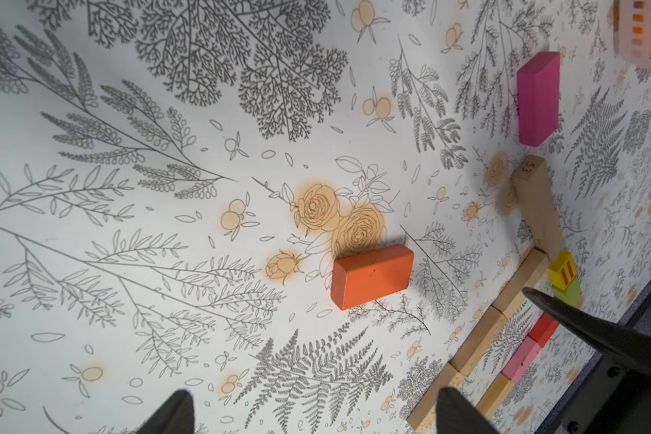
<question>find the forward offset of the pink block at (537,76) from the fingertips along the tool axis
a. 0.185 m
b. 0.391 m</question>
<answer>a. 0.185 m</answer>
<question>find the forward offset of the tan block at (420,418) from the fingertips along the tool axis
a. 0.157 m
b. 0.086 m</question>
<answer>a. 0.157 m</answer>
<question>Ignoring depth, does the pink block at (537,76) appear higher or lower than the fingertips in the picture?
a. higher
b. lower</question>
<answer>a. higher</answer>
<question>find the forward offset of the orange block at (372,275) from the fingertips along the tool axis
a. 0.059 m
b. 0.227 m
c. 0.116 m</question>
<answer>c. 0.116 m</answer>
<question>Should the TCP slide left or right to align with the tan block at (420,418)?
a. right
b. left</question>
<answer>a. right</answer>
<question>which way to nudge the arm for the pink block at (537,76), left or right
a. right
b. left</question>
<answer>a. right</answer>
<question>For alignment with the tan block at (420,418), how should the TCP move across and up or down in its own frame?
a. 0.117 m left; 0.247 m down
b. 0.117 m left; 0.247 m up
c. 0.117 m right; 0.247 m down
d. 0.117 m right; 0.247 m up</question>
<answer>c. 0.117 m right; 0.247 m down</answer>
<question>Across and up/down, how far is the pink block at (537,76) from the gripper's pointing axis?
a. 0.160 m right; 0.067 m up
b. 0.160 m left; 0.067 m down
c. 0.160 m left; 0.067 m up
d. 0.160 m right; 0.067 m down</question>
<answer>a. 0.160 m right; 0.067 m up</answer>
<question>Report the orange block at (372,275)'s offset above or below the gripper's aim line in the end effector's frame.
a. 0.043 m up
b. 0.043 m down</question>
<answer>b. 0.043 m down</answer>
